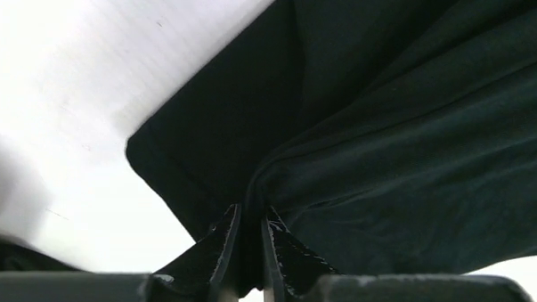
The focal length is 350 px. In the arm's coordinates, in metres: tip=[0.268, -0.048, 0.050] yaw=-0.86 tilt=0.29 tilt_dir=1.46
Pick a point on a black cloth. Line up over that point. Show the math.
Black cloth: pixel (370, 111)
Where the gripper would land: (251, 204)
Offset right in the image ≈ 0.044 m
Offset up in the image ≈ 0.036 m
Image right, in the arm's axes = (cos(yaw), sin(yaw)) = (cos(-0.86), sin(-0.86)) = (0.652, -0.758)
Image up, in the arm's axes = (-sin(yaw), cos(yaw)) = (0.758, 0.652)
Move = offset right × image right + offset up × image up = 0.044 × (0.652, -0.758) + 0.036 × (0.758, 0.652) = (0.056, -0.010) m
New position = tip + move = (0.268, -0.048) + (0.056, -0.010) = (0.324, -0.058) m
Distance to move = √(0.056² + (-0.010)²) = 0.057 m
Already lined up (within 0.02 m)? 0.057 ≥ 0.02, so no
